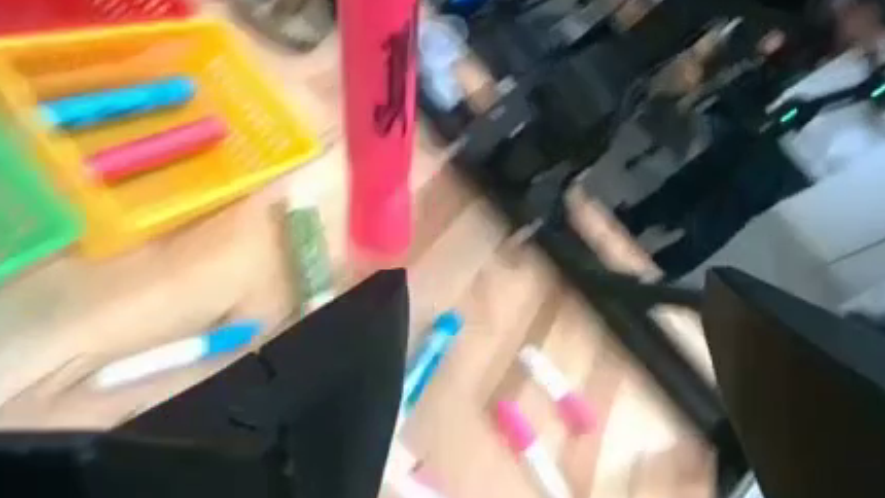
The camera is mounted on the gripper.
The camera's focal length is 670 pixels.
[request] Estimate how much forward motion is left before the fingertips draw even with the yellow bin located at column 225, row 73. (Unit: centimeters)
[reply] 34.1 cm
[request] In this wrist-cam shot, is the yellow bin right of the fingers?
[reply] No
